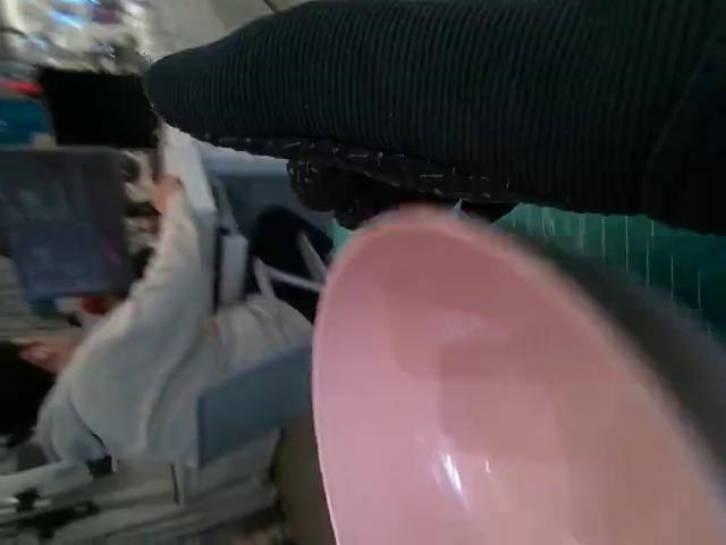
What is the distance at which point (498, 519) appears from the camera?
0.159 metres

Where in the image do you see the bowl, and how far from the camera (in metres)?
[487, 396], 0.156 metres

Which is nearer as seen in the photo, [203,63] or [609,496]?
[203,63]

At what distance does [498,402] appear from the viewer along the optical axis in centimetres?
15.5

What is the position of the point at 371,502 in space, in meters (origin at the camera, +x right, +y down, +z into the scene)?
(0.004, 0.086, 0.168)

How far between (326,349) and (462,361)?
46mm

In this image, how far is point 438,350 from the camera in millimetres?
153

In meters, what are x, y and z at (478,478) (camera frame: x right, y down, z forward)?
(0.043, 0.076, 0.166)

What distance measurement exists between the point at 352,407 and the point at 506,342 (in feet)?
0.198

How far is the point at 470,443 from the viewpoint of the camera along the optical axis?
16.7 cm

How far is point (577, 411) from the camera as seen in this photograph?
5.32 inches

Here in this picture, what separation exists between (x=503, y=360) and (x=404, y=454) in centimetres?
5.6

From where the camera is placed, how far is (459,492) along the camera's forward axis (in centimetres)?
16.8

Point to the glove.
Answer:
(475, 103)

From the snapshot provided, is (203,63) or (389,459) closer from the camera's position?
(203,63)

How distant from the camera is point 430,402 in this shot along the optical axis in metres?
0.167

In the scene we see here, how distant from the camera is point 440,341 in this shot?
15.1 centimetres

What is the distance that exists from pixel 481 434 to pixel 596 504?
0.040m

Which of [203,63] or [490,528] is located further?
[490,528]
